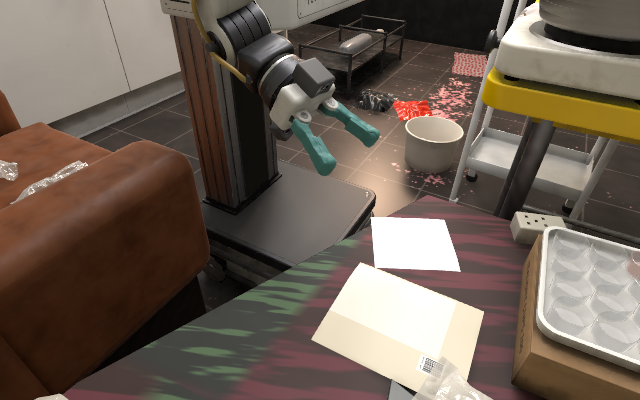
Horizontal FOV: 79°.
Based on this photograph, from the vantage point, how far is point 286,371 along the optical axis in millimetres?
374

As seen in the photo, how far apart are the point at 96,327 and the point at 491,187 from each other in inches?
59.52

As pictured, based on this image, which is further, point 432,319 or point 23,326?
point 23,326

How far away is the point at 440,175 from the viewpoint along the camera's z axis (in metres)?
1.725

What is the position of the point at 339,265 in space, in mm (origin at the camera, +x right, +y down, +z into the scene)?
(24, 81, 484)

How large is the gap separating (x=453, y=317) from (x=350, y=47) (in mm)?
2202

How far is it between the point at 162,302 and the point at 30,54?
138.8 centimetres

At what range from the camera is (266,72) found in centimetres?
43.0

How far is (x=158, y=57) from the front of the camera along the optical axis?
6.931 ft

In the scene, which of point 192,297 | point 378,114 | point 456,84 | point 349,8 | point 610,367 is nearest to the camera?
point 610,367

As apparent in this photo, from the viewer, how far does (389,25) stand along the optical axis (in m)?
3.431

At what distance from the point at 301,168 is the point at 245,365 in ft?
3.153

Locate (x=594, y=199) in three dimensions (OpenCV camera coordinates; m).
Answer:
(1.131, -0.002, 1.602)

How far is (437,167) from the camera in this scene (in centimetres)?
171.0

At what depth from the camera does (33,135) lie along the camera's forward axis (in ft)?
3.467

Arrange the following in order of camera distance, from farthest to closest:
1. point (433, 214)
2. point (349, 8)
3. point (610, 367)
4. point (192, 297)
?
point (349, 8) → point (192, 297) → point (433, 214) → point (610, 367)

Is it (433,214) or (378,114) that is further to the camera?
(378,114)

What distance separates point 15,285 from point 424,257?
563mm

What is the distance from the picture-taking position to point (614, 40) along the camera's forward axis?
0.434m

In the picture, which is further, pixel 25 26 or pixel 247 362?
pixel 25 26

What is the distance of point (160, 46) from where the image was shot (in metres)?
2.102

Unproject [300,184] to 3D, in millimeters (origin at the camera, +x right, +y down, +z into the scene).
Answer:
(-62, -49, 1229)

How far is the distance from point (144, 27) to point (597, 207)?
2245mm
